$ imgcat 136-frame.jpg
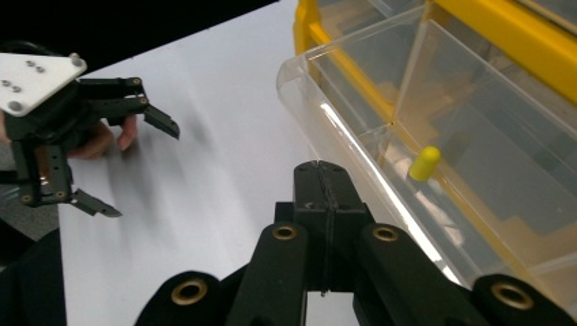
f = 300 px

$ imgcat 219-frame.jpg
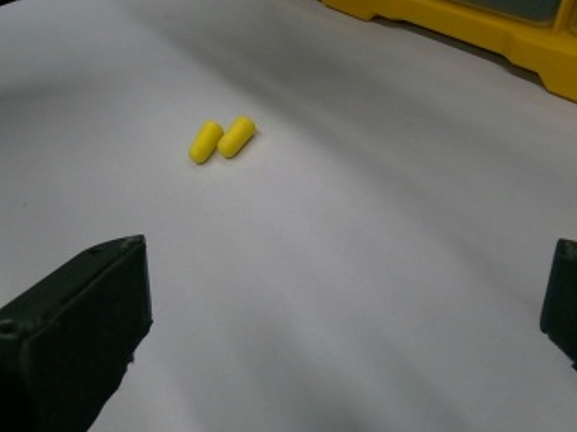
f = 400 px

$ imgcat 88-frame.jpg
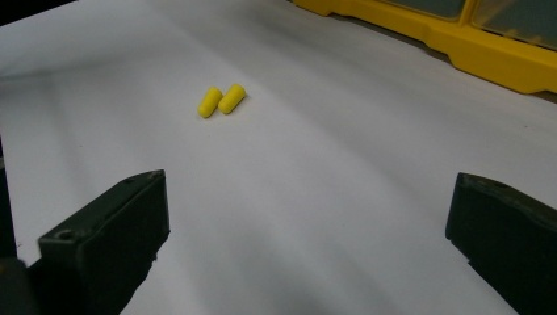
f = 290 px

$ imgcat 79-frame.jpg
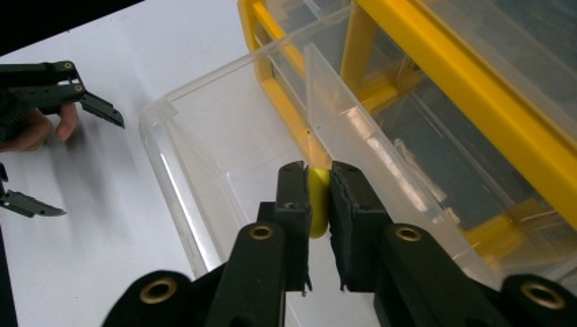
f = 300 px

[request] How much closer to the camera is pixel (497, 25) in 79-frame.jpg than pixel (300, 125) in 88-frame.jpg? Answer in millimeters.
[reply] 118 mm
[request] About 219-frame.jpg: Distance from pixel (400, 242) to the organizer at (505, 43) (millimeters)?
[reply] 138 mm
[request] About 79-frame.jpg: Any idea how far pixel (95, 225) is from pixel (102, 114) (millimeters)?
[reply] 114 mm
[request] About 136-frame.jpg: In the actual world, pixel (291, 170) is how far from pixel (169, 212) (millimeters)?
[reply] 141 mm
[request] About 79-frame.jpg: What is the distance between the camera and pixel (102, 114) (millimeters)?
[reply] 281 mm
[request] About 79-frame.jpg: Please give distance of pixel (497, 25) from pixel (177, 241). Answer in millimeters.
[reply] 293 mm
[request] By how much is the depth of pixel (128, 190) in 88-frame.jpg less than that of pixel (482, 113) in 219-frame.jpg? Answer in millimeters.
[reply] 137 mm
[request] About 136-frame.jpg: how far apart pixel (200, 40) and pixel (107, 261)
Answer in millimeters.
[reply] 341 mm
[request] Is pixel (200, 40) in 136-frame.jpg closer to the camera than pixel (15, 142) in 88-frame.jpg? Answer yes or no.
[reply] no
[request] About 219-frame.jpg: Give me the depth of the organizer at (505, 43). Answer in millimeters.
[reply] 217 mm
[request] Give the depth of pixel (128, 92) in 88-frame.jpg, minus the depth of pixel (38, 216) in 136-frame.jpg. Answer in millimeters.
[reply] -820 mm
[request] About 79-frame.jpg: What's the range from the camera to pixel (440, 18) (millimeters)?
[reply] 97 mm
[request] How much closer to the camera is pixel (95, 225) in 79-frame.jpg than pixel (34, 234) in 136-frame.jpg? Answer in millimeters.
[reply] 733 mm
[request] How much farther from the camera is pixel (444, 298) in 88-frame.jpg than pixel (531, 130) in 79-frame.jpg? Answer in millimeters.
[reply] 37 mm
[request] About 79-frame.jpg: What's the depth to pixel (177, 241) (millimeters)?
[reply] 292 mm
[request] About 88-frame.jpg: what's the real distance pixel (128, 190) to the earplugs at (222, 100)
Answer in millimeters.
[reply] 153 mm
